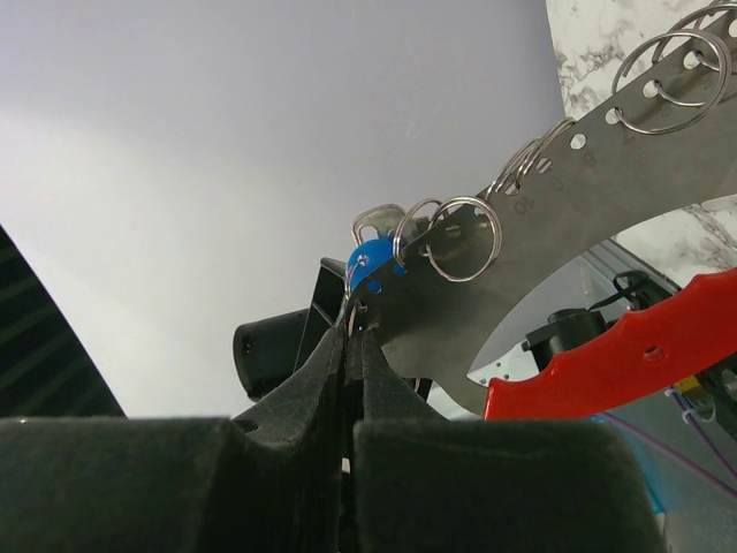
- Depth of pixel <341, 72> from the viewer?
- It's roughly 64.1 centimeters from the lens.
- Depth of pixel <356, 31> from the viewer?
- It's roughly 62.0 centimeters from the lens.
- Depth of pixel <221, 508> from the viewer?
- It's roughly 3.0 centimeters from the lens.
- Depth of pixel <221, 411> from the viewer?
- It's roughly 89.6 centimeters from the lens.
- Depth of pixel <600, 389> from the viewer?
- It's roughly 16.4 centimeters from the lens.
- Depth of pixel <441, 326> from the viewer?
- It's roughly 15.9 centimeters from the lens.
